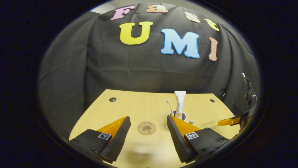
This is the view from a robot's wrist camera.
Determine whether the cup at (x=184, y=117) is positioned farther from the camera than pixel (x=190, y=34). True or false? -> false
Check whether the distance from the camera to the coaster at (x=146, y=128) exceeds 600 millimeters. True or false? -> false
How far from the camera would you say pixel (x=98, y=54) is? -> about 623 millimeters
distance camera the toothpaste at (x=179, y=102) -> about 289 millimeters
